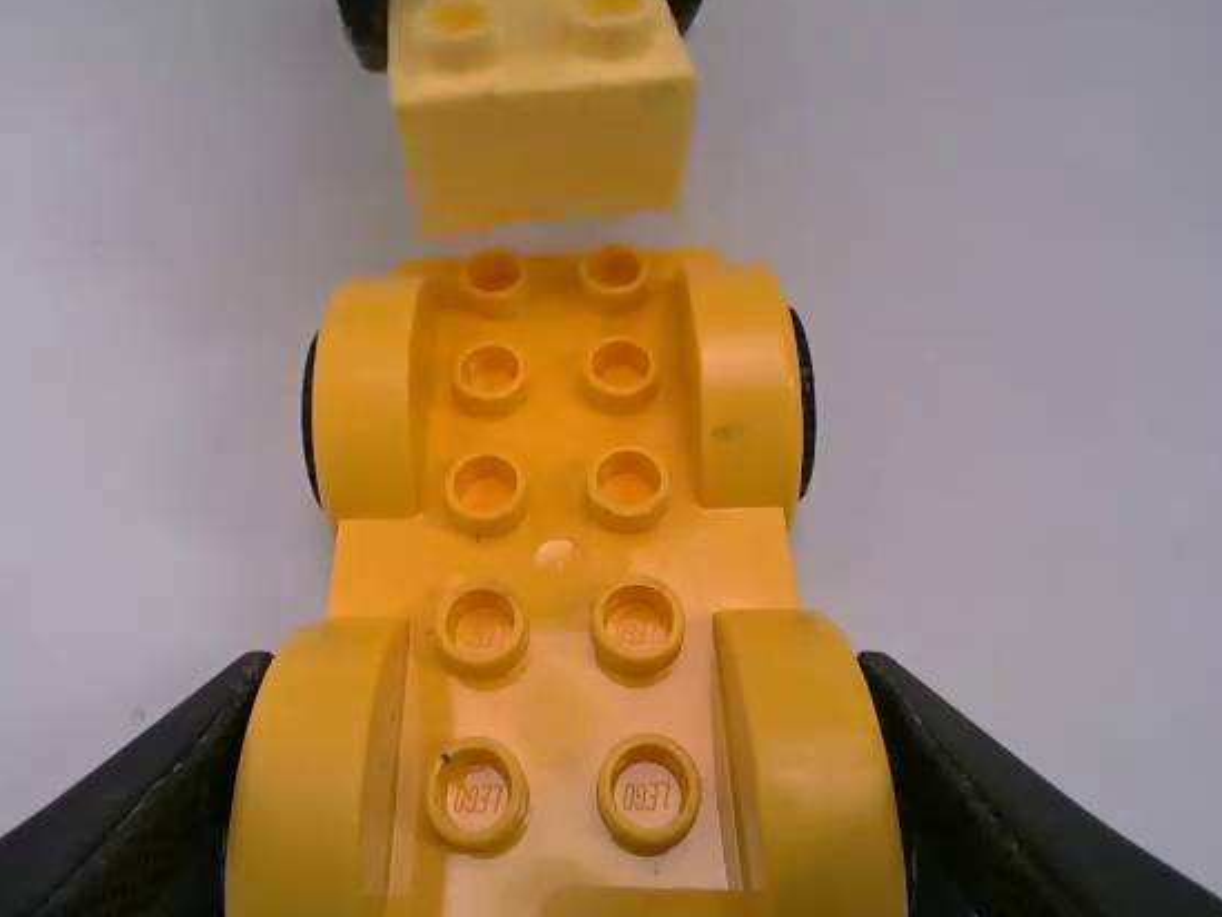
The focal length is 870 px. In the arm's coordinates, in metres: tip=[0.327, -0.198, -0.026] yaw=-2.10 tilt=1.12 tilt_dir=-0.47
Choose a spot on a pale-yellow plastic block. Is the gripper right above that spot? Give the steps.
Pale-yellow plastic block: at (541, 70)
Spot straight below the gripper: (553, 706)
Gap right in the image ~ 0.005 m
Gap up in the image ~ 0.051 m
Image right, in the arm's axes = (cos(yaw), sin(yaw)) = (cos(-2.10), sin(-2.10)) = (-0.505, -0.863)
Image up, in the arm's axes = (-sin(yaw), cos(yaw)) = (0.863, -0.505)
Move = gap right * image right + gap up * image up = 0.005 * (-0.505, -0.863) + 0.051 * (0.863, -0.505) = (0.041, -0.030) m
Goal = tip + move = (0.327, -0.198) + (0.041, -0.030) = (0.368, -0.228) m
Length of the move = sqrt(0.041**2 + (-0.030)**2) = 0.051 m
Lined up (within 0.02 m)? 0.051 >= 0.02, so no
